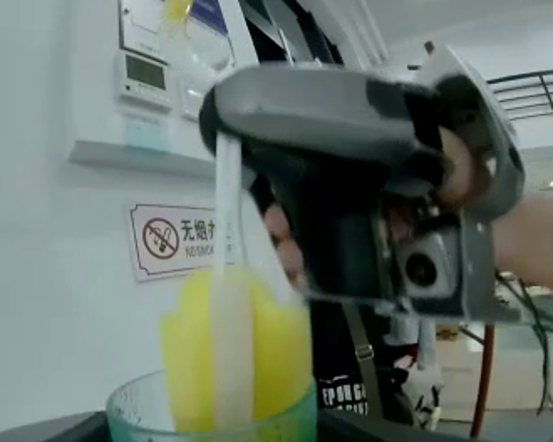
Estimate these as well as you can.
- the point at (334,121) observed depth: 0.118 m.
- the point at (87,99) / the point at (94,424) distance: 0.364 m.
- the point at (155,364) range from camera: 0.286 m.
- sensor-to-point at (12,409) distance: 0.118 m.
